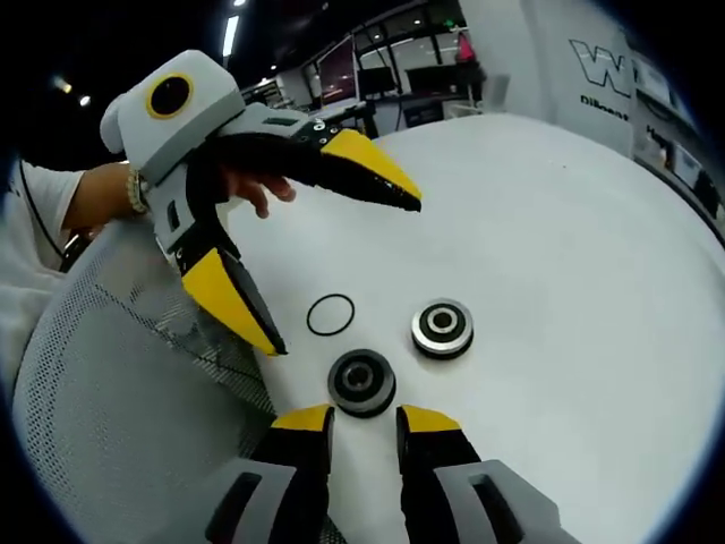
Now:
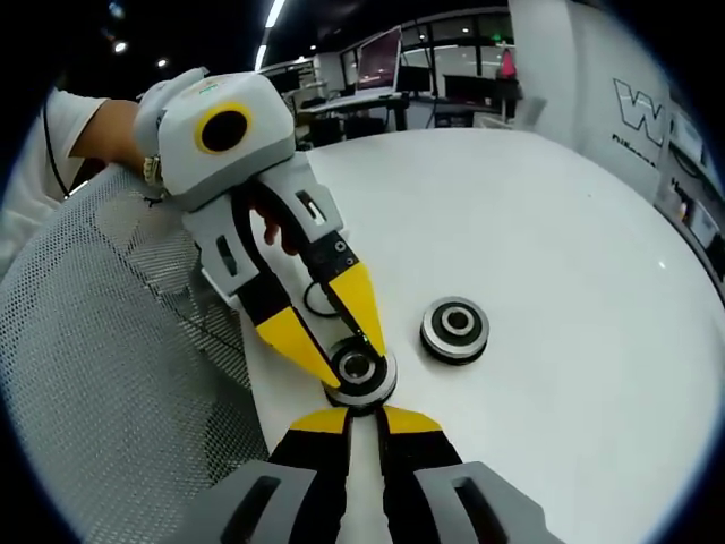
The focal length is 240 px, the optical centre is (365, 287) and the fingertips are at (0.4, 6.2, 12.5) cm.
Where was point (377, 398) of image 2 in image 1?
[382, 401]
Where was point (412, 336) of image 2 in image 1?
[406, 340]
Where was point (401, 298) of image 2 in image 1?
[390, 312]
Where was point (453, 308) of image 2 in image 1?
[437, 310]
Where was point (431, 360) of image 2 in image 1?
[424, 360]
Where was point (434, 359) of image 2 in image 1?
[426, 358]
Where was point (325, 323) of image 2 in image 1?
[326, 341]
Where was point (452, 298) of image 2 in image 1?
[436, 300]
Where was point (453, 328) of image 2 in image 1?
[439, 327]
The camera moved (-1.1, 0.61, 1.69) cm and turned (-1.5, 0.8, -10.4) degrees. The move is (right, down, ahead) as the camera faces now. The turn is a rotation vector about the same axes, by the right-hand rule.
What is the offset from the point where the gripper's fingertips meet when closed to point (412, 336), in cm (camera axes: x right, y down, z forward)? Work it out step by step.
In image 1: (406, 340)
Lens distortion: too large to triangulate
Depth ~ 15.1 cm
Right of the camera = (x - centre x) * depth / focal length = (412 - 365) * 15.1 / 240 = 3.0 cm
Down from the camera = (y - centre y) * depth / focal length = (336 - 287) * 15.1 / 240 = 3.1 cm
From the fingertips = (right, down, depth) - fingertips = (3.0, 3.1, 15.1) - (0.4, 6.2, 12.5) = (2.6, -3.1, 2.6) cm
Would closing now pinch that exact spot? no
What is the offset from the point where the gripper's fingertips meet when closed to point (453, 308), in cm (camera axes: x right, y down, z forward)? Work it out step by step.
In image 1: (437, 310)
Lens distortion: too large to triangulate
Depth ~ 13.6 cm
Right of the camera ~ 5.2 cm
Down from the camera ~ 1.2 cm
From the fingertips = (right, down, depth) - fingertips = (5.2, 1.2, 13.6) - (0.4, 6.2, 12.5) = (4.8, -5.0, 1.1) cm
Would closing now pinch that exact spot? no
